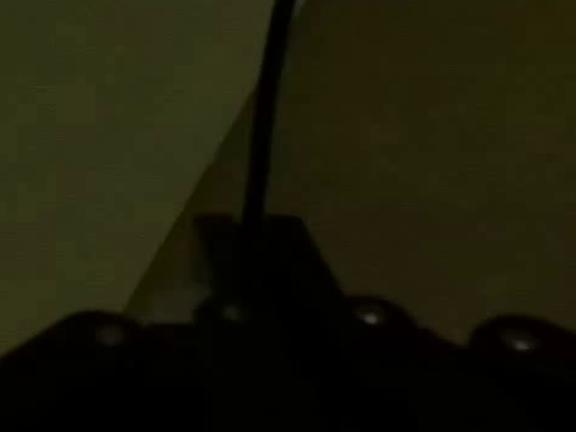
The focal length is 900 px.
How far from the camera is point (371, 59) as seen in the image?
0.782 feet

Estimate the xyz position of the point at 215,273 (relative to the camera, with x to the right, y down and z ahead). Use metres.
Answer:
(-0.012, 0.009, 0.149)

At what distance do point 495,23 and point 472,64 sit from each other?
0.012 meters

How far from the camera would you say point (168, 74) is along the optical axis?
0.694 ft

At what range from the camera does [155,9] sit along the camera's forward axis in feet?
0.666

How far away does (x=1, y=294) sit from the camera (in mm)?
223

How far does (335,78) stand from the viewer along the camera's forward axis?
23.7 centimetres

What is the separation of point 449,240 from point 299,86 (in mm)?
74

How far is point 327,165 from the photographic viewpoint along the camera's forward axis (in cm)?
25.0

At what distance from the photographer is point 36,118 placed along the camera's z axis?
0.205 metres

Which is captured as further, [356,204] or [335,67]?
[356,204]

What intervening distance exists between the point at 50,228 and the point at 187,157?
0.039 metres

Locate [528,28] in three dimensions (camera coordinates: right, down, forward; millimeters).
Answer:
(61, -49, 251)

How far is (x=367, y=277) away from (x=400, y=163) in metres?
0.038

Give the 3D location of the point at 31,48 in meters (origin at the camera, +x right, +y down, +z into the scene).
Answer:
(-0.058, -0.038, 0.197)

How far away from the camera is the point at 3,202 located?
212mm

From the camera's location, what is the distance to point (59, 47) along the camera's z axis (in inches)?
7.83

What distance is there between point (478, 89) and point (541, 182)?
4.0 cm
